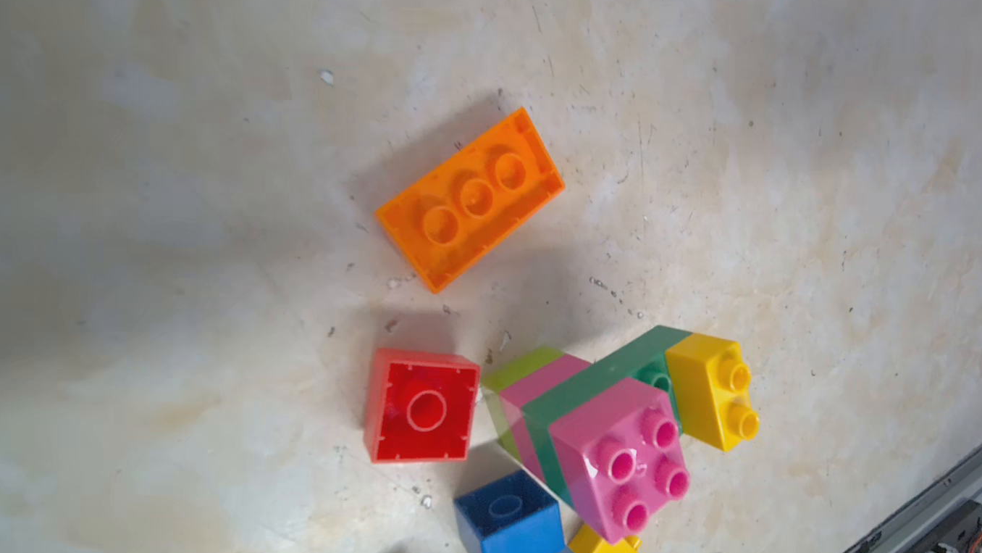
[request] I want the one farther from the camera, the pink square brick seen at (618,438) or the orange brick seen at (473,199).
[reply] The orange brick
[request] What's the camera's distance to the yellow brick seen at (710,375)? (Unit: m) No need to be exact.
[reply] About 0.15 m
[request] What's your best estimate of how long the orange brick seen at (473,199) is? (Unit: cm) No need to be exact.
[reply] About 6 cm
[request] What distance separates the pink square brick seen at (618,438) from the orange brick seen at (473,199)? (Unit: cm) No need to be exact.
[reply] About 9 cm
